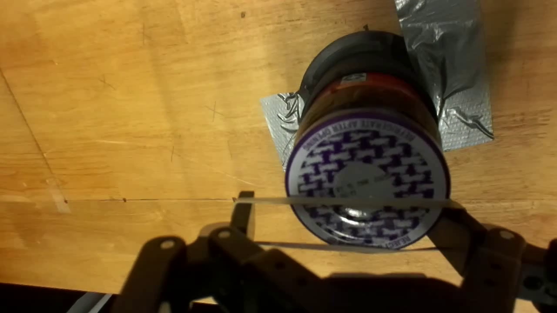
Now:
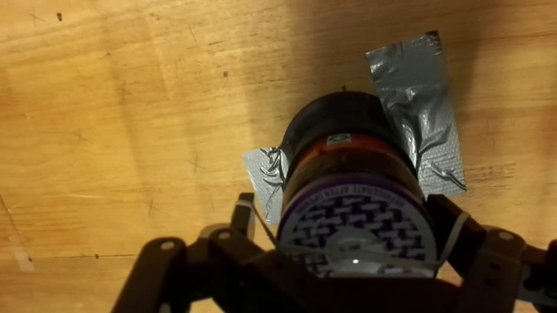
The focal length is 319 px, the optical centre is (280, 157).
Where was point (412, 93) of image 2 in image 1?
[440, 31]
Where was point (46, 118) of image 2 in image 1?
[73, 64]
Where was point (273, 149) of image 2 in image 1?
[291, 95]
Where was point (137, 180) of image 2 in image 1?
[159, 126]
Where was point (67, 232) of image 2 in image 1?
[97, 177]
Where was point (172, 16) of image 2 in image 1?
out of view
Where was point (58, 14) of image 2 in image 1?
out of view
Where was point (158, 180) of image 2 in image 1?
[178, 126]
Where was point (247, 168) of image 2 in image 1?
[265, 115]
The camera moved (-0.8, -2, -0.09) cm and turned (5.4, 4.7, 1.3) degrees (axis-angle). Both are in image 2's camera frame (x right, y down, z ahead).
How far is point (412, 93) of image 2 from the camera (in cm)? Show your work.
In image 1: (440, 31)
Lens distortion: small
Corrected for the turn = (440, 31) rotated by (-5.4, -4.7, -1.3) degrees = (402, 65)
Parallax in y = 65 − 93 = -28 px
Pixels from centre = 65 − 157 = -92 px
Depth = (focal length × move down − pixels from centre × move ahead) ÷ parallax = (319 × (-2) − (-92) × (-0.09)) ÷ (-28) = (-638 − 8.28) ÷ (-28) = -646.28 ÷ (-28) = 23.1 cm
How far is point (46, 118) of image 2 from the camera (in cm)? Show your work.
In image 1: (73, 64)
Lens distortion: small
Corrected for the turn = (73, 64) rotated by (-5.4, -4.7, -1.3) degrees = (37, 97)
Parallax in y = 97 − 118 = -21 px
Pixels from centre = 97 − 157 = -60 px
Depth = (focal length × move down − pixels from centre × move ahead) ÷ parallax = (319 × (-2) − (-60) × (-0.09)) ÷ (-21) = (-638 − 5.4) ÷ (-21) = -643.4 ÷ (-21) = 30.6 cm
